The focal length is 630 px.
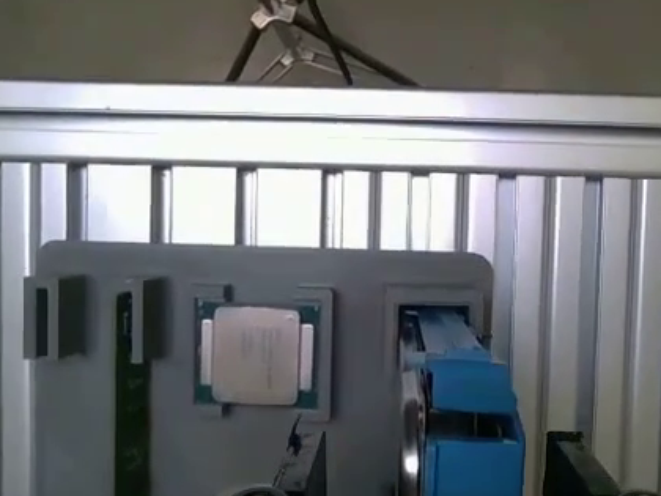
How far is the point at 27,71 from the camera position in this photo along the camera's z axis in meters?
1.17

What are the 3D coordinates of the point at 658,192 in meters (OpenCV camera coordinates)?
(0.150, -0.025, 0.274)

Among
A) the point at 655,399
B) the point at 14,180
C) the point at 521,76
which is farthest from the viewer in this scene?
the point at 521,76

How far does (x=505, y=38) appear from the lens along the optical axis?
1.08 m

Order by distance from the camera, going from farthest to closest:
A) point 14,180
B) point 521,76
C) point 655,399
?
point 521,76 > point 14,180 > point 655,399

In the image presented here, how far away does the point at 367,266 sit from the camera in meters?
0.28

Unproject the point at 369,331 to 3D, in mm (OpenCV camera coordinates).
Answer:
(17, 37, 277)

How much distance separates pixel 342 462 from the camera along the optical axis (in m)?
0.28

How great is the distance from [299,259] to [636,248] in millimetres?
154

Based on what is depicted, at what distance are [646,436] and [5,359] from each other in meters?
0.30

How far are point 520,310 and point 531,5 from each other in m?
0.96

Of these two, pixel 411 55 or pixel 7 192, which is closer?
pixel 7 192

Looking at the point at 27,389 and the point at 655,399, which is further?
the point at 27,389

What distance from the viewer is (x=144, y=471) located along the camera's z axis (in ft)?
0.92

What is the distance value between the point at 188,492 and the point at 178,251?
109 millimetres

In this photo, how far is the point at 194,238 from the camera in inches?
11.47

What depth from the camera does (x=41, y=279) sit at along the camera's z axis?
269 mm

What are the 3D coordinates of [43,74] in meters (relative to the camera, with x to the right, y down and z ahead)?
(-0.510, -0.309, 1.163)

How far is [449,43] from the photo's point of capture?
1.09 meters

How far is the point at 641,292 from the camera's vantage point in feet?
0.90

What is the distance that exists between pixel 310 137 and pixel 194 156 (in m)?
0.05

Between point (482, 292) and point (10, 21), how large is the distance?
1.18 m

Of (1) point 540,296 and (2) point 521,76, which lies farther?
(2) point 521,76
